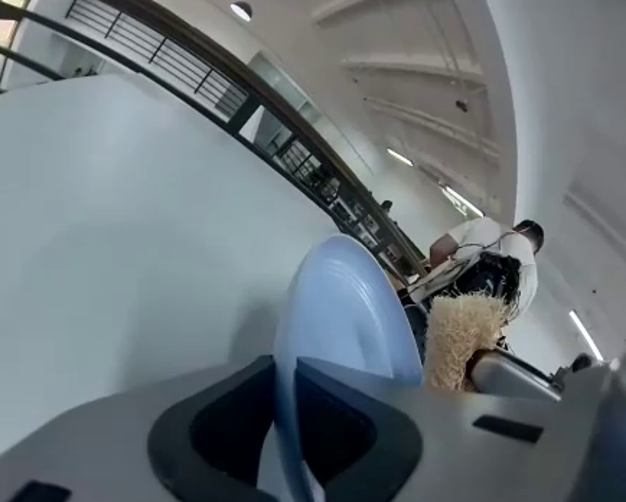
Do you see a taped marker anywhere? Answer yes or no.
No.
Say whether the spot at pixel (279, 219) is located less than 0.3 meters from the camera that shot this. Answer yes or no.
No.
Estimate the extra distance from the camera to the spot at pixel (460, 119) compared with the spot at pixel (253, 172). Answer in m.
2.952
At which pixel can you see a pale blue plate, and how far away, in m? If it isn't there, say "skip".
(355, 309), 0.203 meters
